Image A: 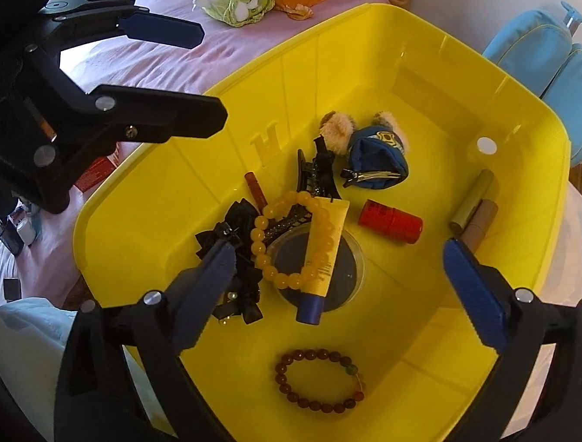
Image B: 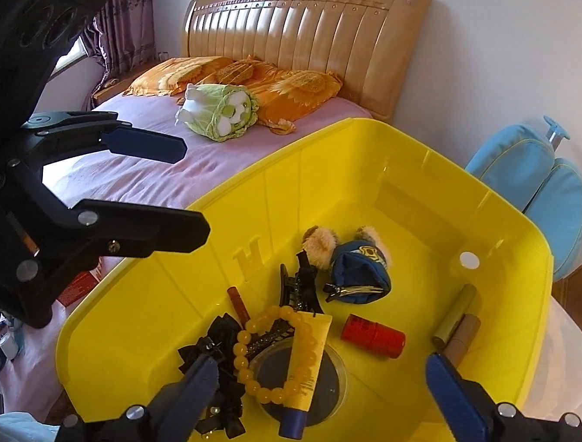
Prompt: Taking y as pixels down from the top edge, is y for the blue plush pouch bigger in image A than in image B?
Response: no

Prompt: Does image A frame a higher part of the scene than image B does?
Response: no

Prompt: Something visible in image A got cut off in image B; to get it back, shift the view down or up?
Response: down

